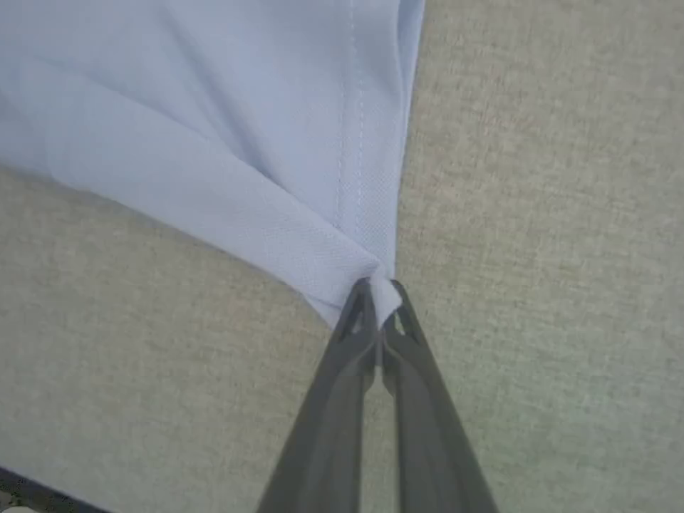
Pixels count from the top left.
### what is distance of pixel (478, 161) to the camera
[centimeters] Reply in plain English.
Pixel (478, 161) has a depth from the camera of 10.9 centimeters.

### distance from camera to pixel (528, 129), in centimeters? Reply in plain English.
Relative to the camera, pixel (528, 129) sits at a depth of 10.7 centimeters.

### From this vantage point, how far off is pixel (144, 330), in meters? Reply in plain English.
Pixel (144, 330) sits 0.123 meters from the camera.

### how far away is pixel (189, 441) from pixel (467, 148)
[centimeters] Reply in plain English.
Measured in 3D, the distance from pixel (467, 148) to pixel (189, 441) is 13.4 centimeters.

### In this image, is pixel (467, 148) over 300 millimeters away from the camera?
No.

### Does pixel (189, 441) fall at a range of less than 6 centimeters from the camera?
No.

